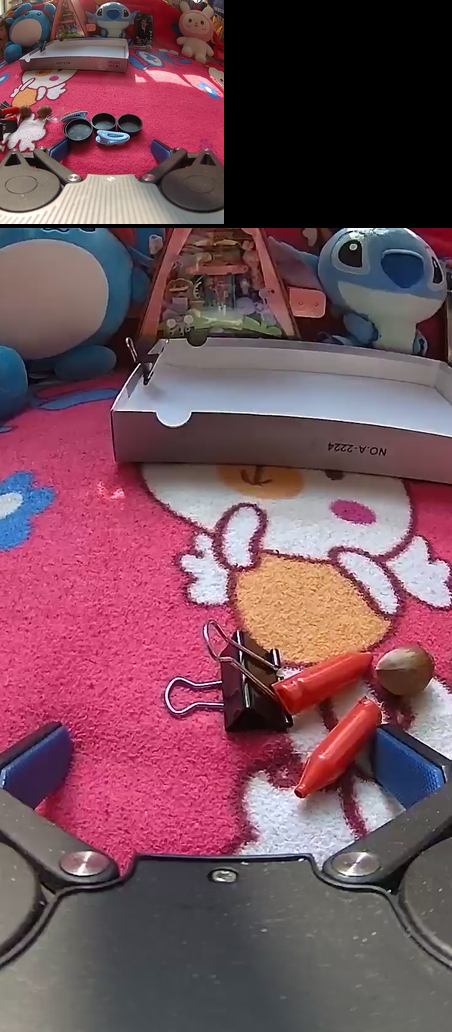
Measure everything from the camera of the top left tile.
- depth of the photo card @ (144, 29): 46.6 centimeters.
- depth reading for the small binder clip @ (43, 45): 36.5 centimeters.
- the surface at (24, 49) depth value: 42.4 centimeters.
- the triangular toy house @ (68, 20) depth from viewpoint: 40.3 centimeters.
